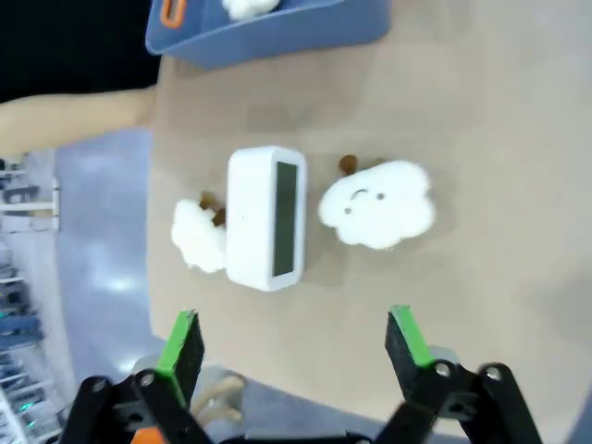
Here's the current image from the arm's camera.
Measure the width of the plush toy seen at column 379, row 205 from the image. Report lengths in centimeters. 7.1 cm.
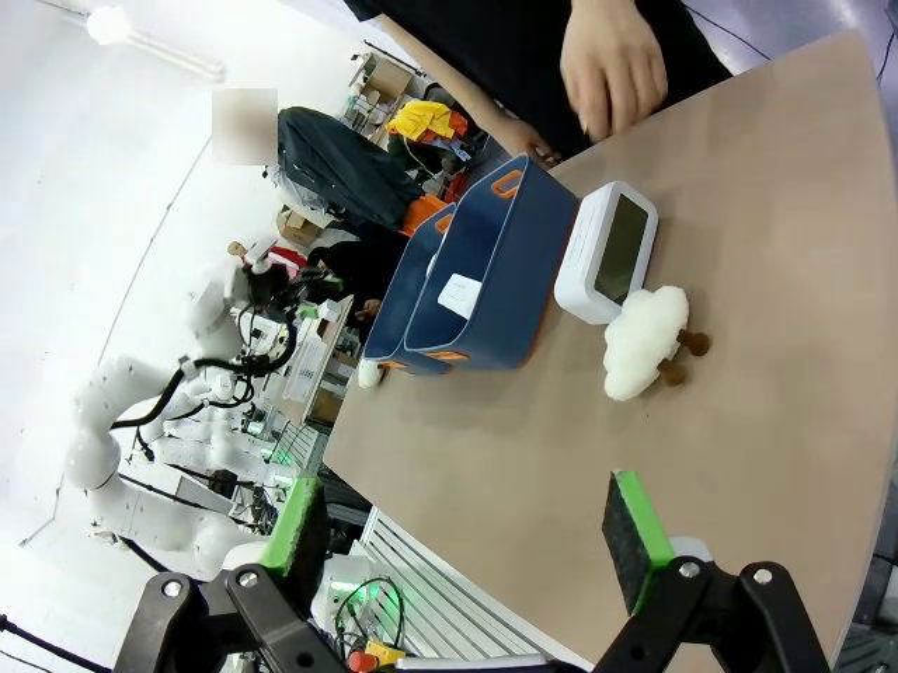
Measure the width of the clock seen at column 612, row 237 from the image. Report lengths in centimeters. 8.3 cm.
